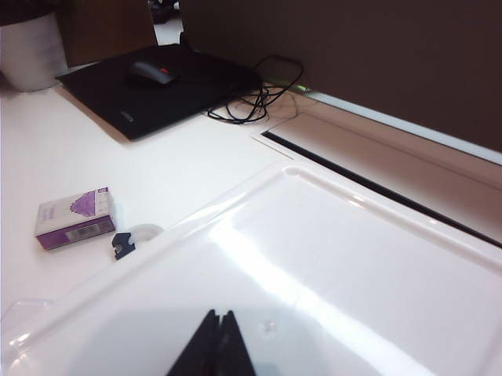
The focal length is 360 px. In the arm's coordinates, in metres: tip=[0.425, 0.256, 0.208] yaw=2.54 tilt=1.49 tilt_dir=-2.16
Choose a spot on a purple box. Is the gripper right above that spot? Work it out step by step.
Purple box: at (79, 217)
Spot straight below the gripper: below the picture
Error right in the picture ≈ -0.187 m
Error up in the picture ≈ 0.221 m
Picture right, in the arm's axes = (cos(yaw), sin(yaw)) = (cos(2.54), sin(2.54)) = (-0.824, 0.566)
Picture up, in the arm's axes = (-sin(yaw), cos(yaw)) = (-0.566, -0.824)
Move = error right · picture right + error up · picture up = -0.187 · (-0.824, 0.566) + 0.221 · (-0.566, -0.824) = (0.029, -0.288) m
Goal = tip + move = (0.425, 0.256) + (0.029, -0.288) = (0.454, -0.032) m
Distance to move = √(0.029² + (-0.288)²) = 0.289 m
Lined up (within 0.02 m)? 0.289 ≥ 0.02, so no
